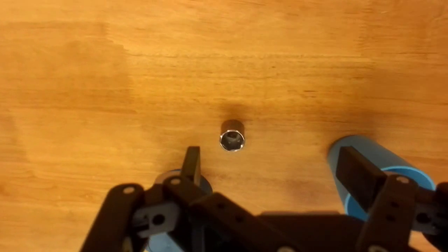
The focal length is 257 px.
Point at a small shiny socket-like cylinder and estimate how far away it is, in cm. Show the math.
Location: (232, 135)
Opposite edges: (232, 119), (232, 151)
Apparent size = 151 - 119 = 32 px
Physical size ~ 3.6 cm
Depth = focal length * physical size / apparent size = 257 * 3.6 / 32 = 28.9 cm
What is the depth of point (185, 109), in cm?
29.3
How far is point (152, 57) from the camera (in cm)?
27.1
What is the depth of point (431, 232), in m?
0.11
